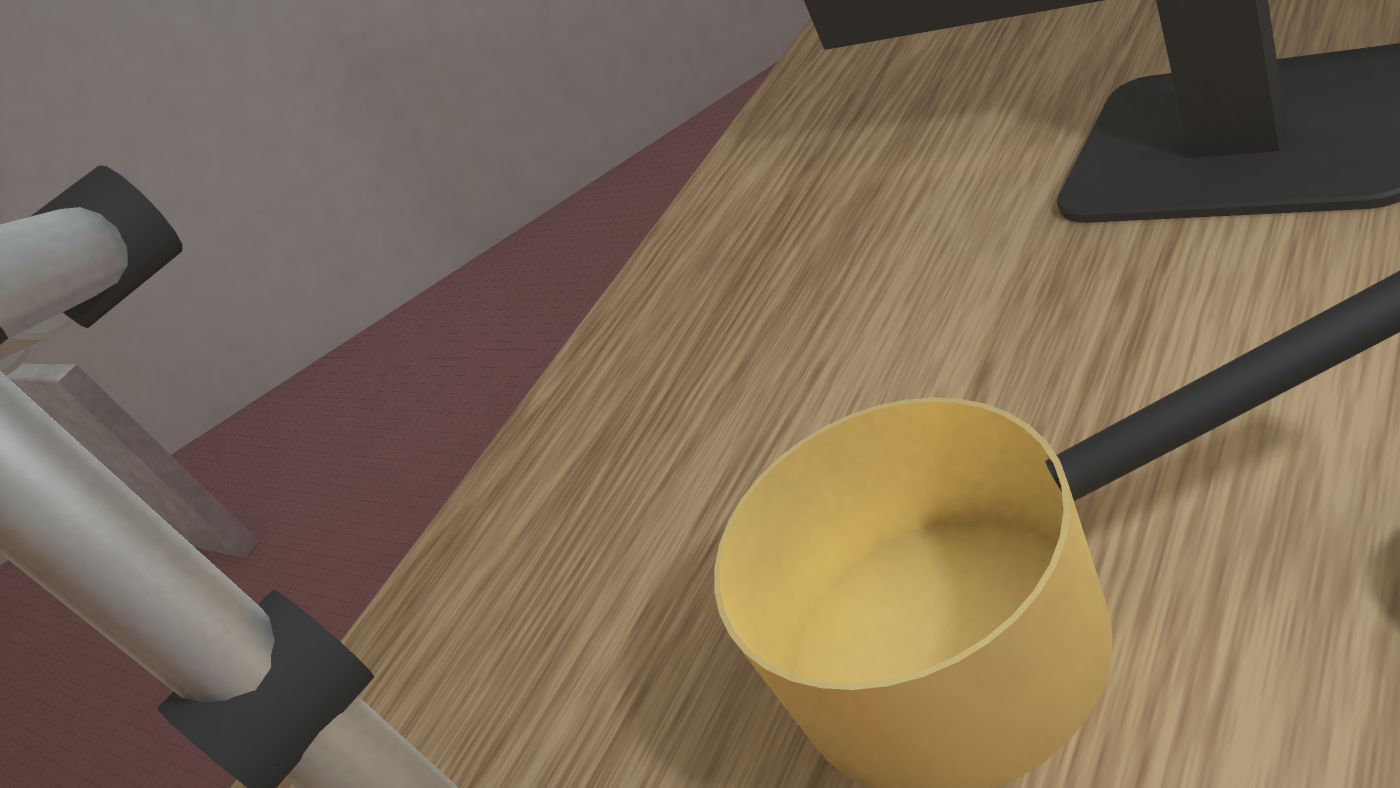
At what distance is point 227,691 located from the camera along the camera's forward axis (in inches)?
16.74

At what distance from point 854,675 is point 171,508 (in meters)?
2.531

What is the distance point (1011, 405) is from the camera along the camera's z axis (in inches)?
26.25

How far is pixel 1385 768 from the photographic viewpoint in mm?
433

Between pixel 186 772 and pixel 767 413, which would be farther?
pixel 186 772

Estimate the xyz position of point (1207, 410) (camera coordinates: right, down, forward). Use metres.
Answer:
(0.215, 0.007, 0.468)

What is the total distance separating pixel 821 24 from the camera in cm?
85.0

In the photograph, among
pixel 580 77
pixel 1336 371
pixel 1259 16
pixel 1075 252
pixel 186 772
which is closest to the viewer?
pixel 1336 371

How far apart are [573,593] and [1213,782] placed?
0.395m

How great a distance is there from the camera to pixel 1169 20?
2.251 feet

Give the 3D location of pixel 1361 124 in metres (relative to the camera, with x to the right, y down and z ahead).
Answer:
(0.417, -0.170, 0.696)

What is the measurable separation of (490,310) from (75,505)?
2.781 meters

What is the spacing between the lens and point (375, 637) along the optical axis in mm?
776

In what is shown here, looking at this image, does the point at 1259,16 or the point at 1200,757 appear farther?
the point at 1259,16

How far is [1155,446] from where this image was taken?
18.74 inches

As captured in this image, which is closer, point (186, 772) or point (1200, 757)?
point (1200, 757)

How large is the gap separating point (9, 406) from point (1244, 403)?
0.469 meters

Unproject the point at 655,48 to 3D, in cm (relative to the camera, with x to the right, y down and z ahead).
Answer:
(-13.5, -104.6, 334.8)

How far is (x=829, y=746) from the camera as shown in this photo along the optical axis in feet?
1.677

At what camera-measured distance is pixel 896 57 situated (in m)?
1.082

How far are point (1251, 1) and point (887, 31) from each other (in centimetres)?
25.6

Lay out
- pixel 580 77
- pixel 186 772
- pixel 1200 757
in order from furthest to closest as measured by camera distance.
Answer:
1. pixel 580 77
2. pixel 186 772
3. pixel 1200 757

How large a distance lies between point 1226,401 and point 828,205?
20.02 inches
